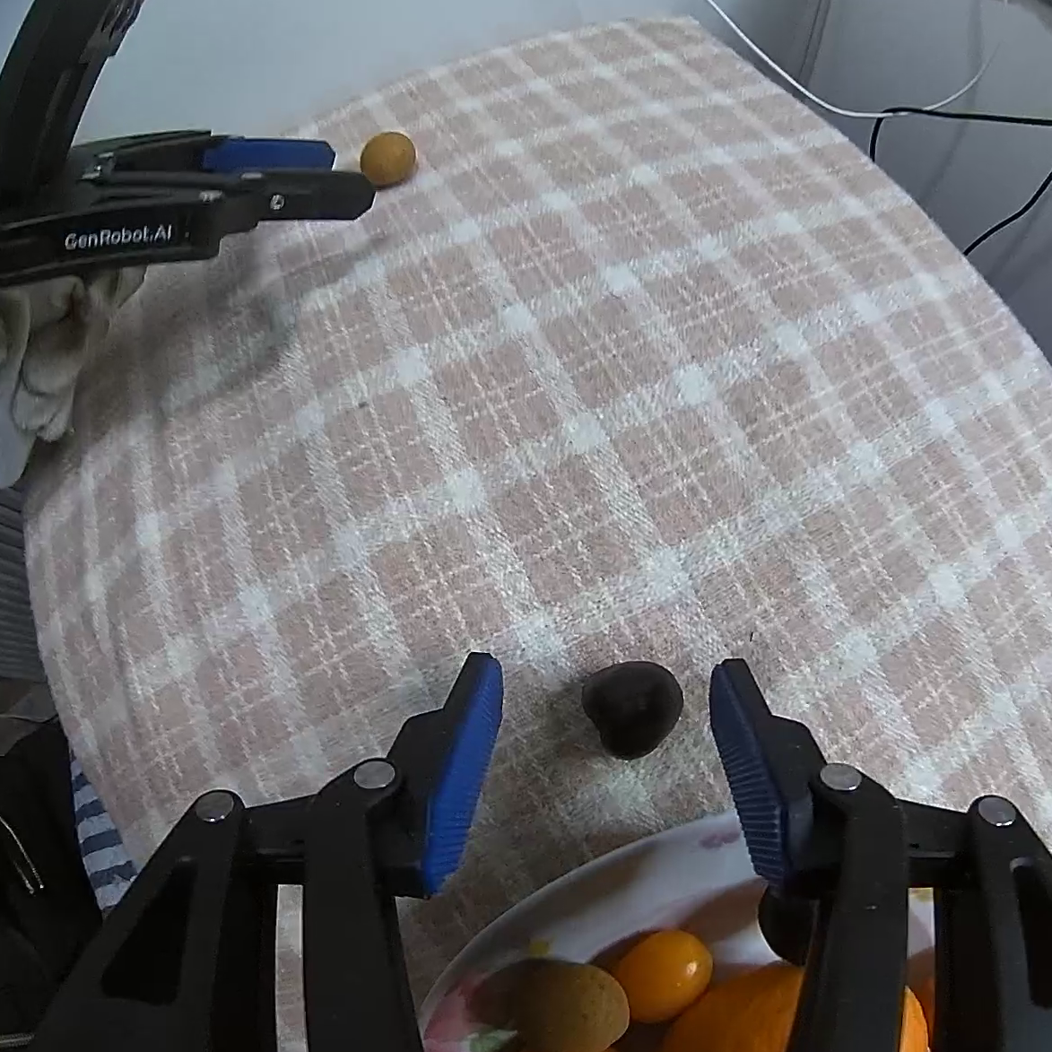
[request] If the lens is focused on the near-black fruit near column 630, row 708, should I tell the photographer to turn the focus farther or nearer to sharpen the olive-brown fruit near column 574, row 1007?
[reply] nearer
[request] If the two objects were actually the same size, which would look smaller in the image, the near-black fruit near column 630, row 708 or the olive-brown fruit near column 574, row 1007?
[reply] the near-black fruit
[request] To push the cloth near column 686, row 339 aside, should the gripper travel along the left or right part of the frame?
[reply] right
